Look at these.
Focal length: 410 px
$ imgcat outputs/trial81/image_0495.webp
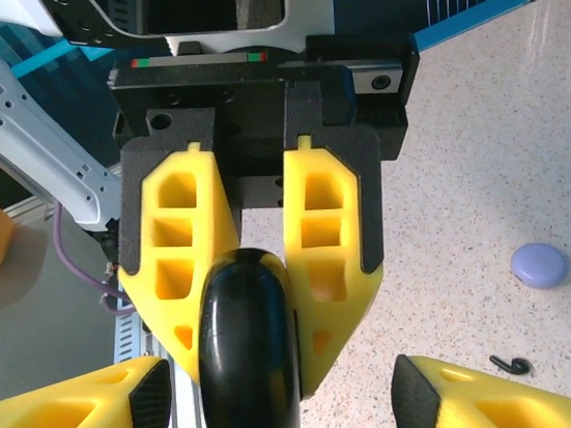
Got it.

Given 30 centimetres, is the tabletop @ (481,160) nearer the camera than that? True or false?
false
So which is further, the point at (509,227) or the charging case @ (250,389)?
the point at (509,227)
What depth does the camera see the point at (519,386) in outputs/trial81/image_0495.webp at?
approx. 7.3 centimetres
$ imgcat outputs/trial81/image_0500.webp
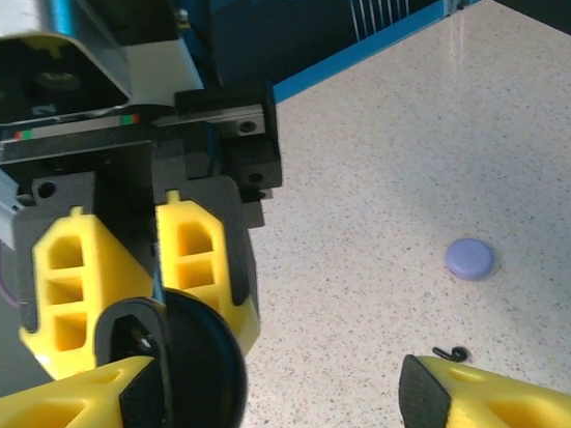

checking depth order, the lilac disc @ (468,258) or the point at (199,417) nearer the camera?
the point at (199,417)
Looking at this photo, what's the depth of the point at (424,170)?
approx. 56.2 centimetres
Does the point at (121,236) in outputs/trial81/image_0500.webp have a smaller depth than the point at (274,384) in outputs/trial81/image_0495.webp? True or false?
false
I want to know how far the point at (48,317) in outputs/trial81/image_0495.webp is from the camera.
approx. 61.7 centimetres
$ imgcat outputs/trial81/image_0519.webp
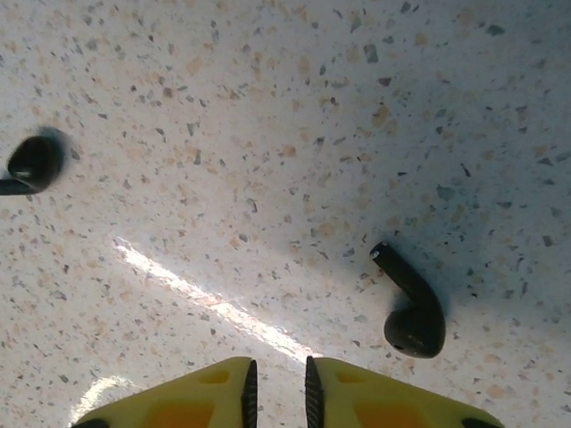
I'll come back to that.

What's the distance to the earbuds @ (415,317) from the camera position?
approx. 10.9 centimetres
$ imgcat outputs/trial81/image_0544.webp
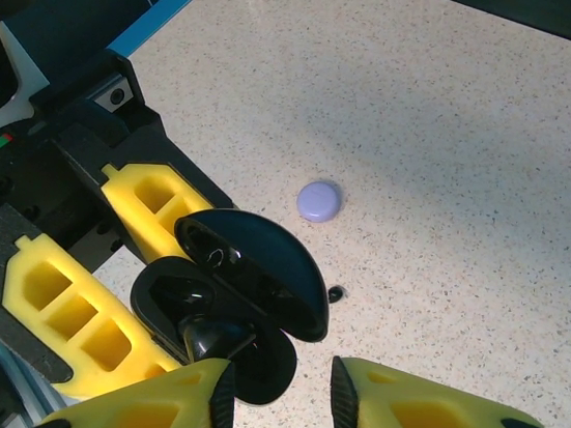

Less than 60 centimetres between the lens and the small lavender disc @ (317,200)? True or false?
true
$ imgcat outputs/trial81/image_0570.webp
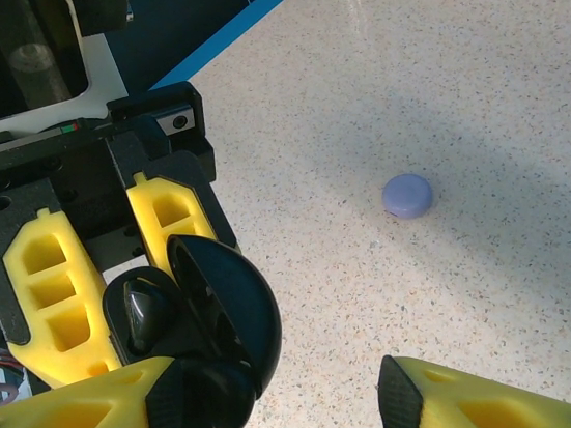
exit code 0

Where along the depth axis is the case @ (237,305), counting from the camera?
approx. 9.7 centimetres
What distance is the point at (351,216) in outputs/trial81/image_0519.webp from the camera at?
approx. 11.4 centimetres
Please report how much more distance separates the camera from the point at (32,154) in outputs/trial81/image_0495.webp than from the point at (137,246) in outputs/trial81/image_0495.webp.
approx. 28.9 centimetres
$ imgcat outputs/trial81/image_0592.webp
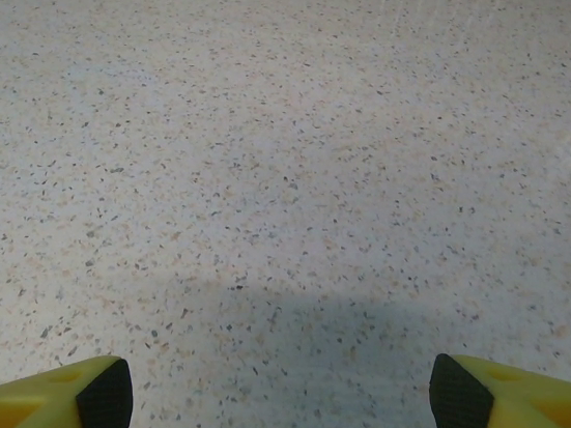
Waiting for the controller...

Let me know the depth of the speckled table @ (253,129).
approx. 25.8 centimetres
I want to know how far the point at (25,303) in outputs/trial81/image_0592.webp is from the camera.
approx. 18.1 centimetres
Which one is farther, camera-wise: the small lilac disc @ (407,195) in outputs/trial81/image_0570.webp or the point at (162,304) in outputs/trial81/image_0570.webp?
the small lilac disc @ (407,195) in outputs/trial81/image_0570.webp
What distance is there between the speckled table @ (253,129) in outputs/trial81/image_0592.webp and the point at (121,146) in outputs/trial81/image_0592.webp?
approx. 8.1 centimetres
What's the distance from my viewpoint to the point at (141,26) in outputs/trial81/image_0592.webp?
approx. 32.2 centimetres
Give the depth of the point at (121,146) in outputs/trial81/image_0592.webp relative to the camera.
approx. 24.3 centimetres
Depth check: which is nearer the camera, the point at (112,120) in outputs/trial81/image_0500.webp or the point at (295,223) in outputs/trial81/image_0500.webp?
the point at (112,120) in outputs/trial81/image_0500.webp
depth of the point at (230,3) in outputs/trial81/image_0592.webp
approx. 35.1 centimetres
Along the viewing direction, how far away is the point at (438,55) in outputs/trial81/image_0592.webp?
approx. 32.2 centimetres
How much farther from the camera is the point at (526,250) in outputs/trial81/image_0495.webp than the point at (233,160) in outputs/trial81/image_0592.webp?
18.2 centimetres
